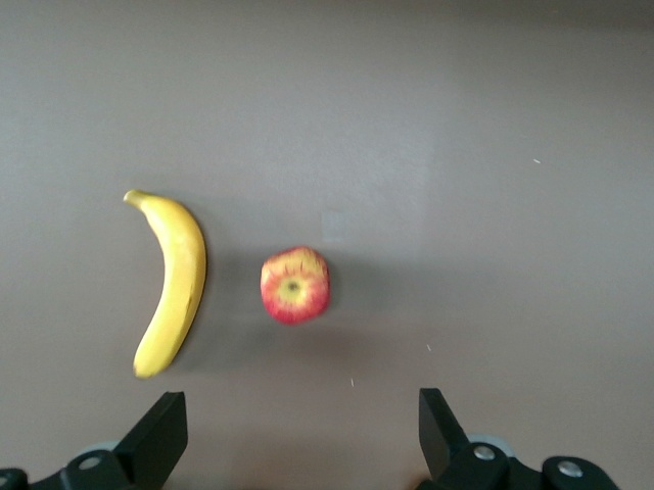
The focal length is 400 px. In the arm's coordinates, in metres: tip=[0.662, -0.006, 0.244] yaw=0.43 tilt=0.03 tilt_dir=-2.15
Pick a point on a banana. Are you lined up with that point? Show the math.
Banana: at (175, 281)
Spot straight below the gripper: (324, 296)
Error right in the image ≈ -0.144 m
Error up in the image ≈ 0.012 m
Image right, in the arm's axes = (cos(yaw), sin(yaw)) = (cos(0.43), sin(0.43)) = (0.909, 0.417)
Image up, in the arm's axes = (-sin(yaw), cos(yaw)) = (-0.417, 0.909)
Move = error right × image right + error up × image up = -0.144 × (0.909, 0.417) + 0.012 × (-0.417, 0.909) = (-0.136, -0.049) m
New position = tip + move = (0.662, -0.006) + (-0.136, -0.049) = (0.526, -0.055) m
Distance to move = √((-0.136)² + (-0.049)²) = 0.145 m
Lined up (within 0.02 m)? 0.145 ≥ 0.02, so no
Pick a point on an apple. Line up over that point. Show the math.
Apple: at (294, 287)
Spot straight below the gripper: (324, 296)
Error right in the image ≈ -0.026 m
Error up in the image ≈ 0.009 m
Image right, in the arm's axes = (cos(yaw), sin(yaw)) = (cos(0.43), sin(0.43)) = (0.909, 0.417)
Image up, in the arm's axes = (-sin(yaw), cos(yaw)) = (-0.417, 0.909)
Move = error right × image right + error up × image up = -0.026 × (0.909, 0.417) + 0.009 × (-0.417, 0.909) = (-0.027, -0.003) m
New position = tip + move = (0.662, -0.006) + (-0.027, -0.003) = (0.635, -0.009) m
Distance to move = √((-0.027)² + (-0.003)²) = 0.027 m
Lined up already (within 0.02 m)? 0.027 ≥ 0.02, so no
